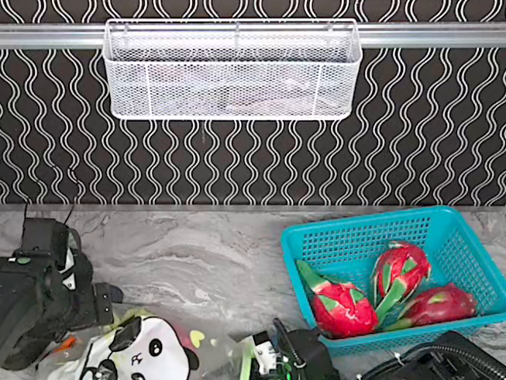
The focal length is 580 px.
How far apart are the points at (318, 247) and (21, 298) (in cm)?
62.0
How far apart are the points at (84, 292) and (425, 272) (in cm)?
61.5
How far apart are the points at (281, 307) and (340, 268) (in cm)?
14.9
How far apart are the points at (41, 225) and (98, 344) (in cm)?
21.8
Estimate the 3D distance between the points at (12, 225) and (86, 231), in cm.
16.0
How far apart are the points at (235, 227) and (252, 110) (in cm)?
32.5
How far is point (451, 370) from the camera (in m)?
0.620
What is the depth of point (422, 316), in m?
0.987
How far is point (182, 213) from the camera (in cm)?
123.4
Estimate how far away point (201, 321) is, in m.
1.051
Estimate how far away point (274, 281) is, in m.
1.111
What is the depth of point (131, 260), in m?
1.152
